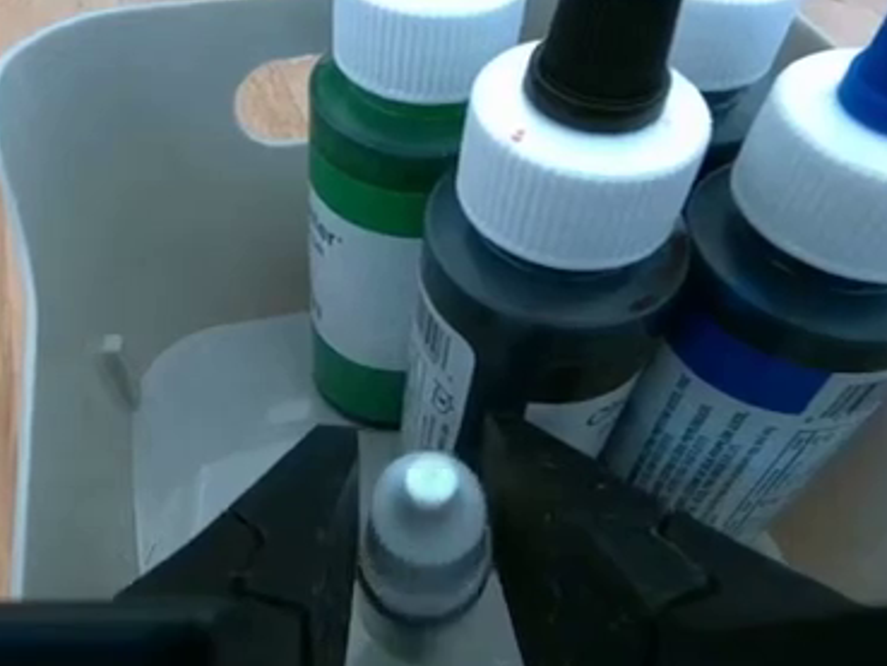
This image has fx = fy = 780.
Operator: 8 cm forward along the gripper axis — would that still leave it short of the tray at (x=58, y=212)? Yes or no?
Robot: No
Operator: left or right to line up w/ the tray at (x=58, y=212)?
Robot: Left, I think.
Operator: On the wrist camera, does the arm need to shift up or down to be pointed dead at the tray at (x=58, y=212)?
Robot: Nudge it up.
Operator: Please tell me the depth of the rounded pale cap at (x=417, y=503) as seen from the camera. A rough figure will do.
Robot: I'd estimate 9 cm.
